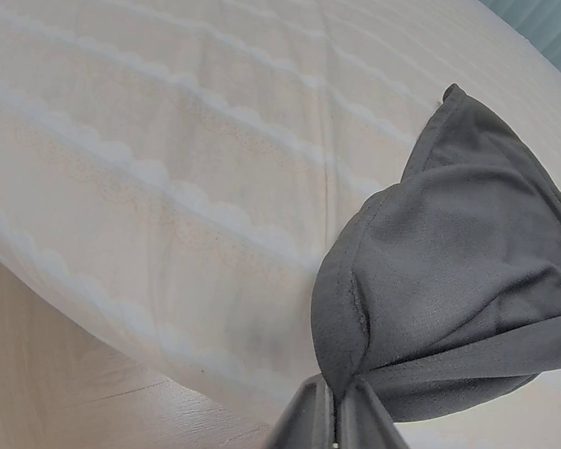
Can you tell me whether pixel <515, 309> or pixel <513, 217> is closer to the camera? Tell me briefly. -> Should be pixel <515, 309>.
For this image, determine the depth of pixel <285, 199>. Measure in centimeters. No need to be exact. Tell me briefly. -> Its depth is about 18 cm.
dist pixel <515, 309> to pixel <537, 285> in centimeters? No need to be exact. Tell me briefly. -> Straight line: 5 cm.
